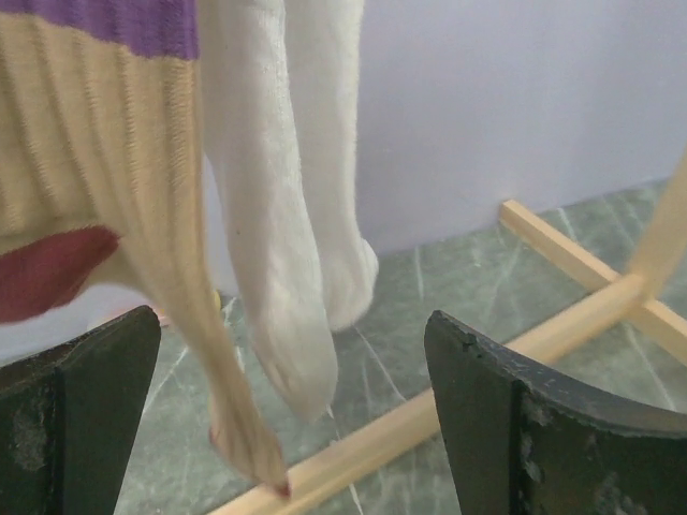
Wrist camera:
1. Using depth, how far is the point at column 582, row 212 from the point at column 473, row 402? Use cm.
approx. 41.9 cm
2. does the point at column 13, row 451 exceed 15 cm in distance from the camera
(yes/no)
no
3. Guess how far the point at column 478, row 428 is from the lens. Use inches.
approx. 4.1 in
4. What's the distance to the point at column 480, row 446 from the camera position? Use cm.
approx. 10.3 cm
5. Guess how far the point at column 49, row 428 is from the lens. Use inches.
approx. 3.3 in
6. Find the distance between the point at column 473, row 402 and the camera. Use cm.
approx. 10.7 cm
